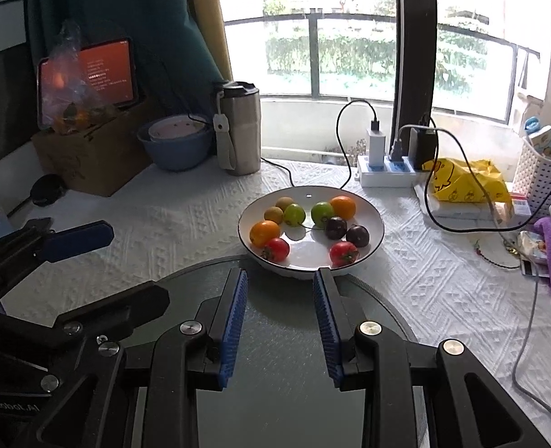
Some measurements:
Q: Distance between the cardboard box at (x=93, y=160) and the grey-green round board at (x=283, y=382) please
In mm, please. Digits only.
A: 458
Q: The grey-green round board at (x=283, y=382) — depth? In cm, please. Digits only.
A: 20.9
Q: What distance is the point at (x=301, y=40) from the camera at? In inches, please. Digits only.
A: 62.8
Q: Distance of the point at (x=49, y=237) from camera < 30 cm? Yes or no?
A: Yes
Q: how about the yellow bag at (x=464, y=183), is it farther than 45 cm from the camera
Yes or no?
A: No
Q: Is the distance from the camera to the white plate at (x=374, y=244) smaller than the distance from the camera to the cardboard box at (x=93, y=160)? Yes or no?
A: Yes
